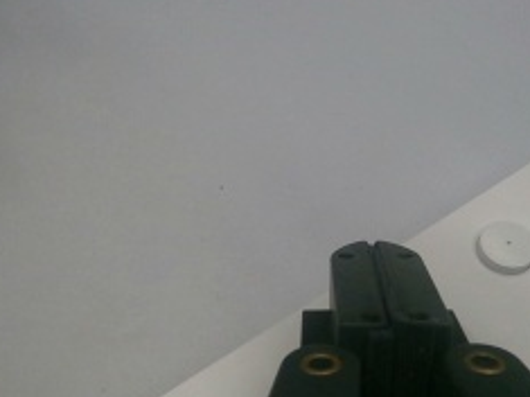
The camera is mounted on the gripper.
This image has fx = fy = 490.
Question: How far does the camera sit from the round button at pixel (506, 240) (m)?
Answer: 0.121

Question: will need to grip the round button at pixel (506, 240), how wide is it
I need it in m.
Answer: 0.014

